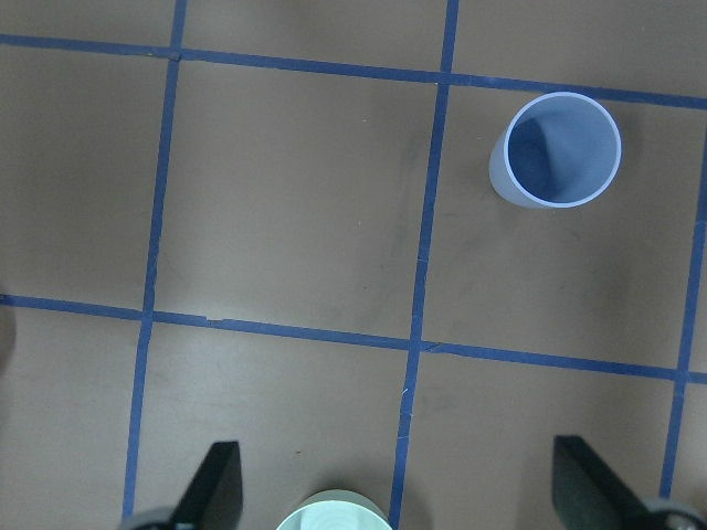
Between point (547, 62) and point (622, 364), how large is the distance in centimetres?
27.5

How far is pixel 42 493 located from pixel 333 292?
1.097ft

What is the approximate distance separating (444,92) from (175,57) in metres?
0.24

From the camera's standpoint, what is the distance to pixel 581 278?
1.479ft

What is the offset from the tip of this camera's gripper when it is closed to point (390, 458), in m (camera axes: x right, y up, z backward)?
(0.017, -0.119, -0.303)

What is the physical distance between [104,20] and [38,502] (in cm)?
45.2

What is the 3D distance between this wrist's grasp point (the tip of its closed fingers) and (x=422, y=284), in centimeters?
30.3

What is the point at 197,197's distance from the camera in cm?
46.2

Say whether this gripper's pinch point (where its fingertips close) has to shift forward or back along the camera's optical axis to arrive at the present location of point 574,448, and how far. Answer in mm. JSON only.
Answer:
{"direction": "back", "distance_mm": 24}

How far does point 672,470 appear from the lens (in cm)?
45.2

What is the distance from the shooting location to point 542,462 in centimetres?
45.7

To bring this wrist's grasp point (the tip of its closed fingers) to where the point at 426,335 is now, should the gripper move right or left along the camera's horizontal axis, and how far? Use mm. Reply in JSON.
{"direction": "right", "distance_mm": 49}

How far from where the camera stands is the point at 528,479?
1.503 ft

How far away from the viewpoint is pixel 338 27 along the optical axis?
0.45 metres

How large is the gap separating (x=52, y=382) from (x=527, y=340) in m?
0.44

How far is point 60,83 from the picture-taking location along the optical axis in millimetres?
463

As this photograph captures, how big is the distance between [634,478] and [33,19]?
0.68 meters

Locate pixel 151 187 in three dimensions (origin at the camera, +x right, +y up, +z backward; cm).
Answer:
(-18.9, 6.8, -46.3)

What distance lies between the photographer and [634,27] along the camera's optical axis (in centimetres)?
44.2

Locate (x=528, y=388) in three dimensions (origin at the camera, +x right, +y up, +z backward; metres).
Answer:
(0.150, -0.113, -0.456)

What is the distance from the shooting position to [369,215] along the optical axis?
0.46m

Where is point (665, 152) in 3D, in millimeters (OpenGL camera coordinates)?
(267, 95, -444)
